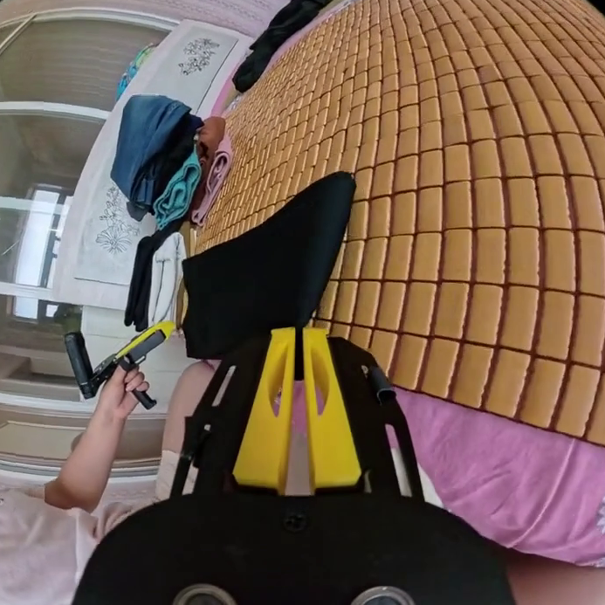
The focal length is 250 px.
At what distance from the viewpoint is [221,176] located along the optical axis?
1.986ft

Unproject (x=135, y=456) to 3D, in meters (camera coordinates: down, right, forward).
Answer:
(1.008, -1.139, 1.215)

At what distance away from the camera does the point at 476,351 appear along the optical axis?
0.444 ft

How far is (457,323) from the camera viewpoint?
0.492 feet

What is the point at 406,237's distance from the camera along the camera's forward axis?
19.3 centimetres

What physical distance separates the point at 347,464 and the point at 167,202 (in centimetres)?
75.0

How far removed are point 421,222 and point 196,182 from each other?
605 millimetres

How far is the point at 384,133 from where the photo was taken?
22.5 centimetres

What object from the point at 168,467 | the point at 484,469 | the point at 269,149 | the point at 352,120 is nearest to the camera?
the point at 484,469

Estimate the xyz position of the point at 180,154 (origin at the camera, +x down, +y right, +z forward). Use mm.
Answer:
(-379, -302, 518)

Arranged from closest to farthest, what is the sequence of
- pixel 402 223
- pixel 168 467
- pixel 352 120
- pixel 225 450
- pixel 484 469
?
pixel 225 450 < pixel 484 469 < pixel 402 223 < pixel 352 120 < pixel 168 467

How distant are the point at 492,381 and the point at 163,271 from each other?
28.34 inches

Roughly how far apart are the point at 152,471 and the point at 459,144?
6.074ft

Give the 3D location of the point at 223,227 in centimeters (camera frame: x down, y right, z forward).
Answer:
(-17.1, -17.7, 52.6)

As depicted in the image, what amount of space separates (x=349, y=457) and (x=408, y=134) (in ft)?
0.888

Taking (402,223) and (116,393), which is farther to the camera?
(116,393)

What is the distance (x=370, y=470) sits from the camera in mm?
55

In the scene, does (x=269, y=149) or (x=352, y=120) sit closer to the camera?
(x=352, y=120)

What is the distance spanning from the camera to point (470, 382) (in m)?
0.134

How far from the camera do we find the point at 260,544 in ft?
0.111

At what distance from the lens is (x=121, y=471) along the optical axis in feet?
3.220

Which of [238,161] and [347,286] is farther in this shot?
[238,161]

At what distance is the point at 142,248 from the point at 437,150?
731 millimetres
